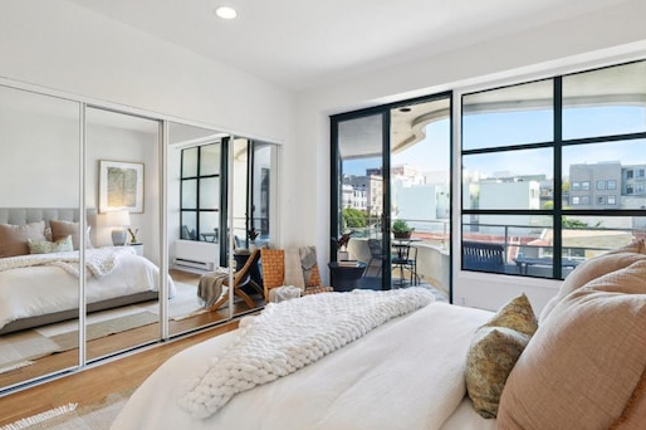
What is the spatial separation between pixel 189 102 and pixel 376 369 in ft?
9.83

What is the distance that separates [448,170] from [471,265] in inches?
40.1

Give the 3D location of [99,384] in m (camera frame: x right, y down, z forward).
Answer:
(-1.53, 1.16, 2.45)

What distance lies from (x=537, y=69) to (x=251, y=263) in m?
3.26

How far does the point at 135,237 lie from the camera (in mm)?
3085

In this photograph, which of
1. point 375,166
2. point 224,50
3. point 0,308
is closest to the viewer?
point 0,308

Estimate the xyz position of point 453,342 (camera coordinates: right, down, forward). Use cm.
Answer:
(55, 54, 159)

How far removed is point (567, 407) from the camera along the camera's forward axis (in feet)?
2.67

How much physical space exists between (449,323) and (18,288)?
282 centimetres

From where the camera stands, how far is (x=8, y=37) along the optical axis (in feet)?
7.40

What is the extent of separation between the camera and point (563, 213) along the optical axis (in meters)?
3.23

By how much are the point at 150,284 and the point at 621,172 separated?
4.02 meters

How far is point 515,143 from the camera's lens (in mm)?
3444

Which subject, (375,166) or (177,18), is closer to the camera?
(177,18)

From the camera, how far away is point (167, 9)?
2.69 metres

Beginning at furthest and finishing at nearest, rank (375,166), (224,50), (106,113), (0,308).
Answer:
(375,166) > (224,50) > (106,113) > (0,308)

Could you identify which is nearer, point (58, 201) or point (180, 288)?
point (58, 201)

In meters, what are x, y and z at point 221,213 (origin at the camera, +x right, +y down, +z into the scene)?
(-1.07, -0.02, 3.83)

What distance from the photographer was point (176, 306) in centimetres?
340

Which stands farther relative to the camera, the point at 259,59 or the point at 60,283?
the point at 259,59

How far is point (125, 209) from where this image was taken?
119 inches

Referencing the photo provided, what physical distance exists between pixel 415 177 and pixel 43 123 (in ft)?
11.6

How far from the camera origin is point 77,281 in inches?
106
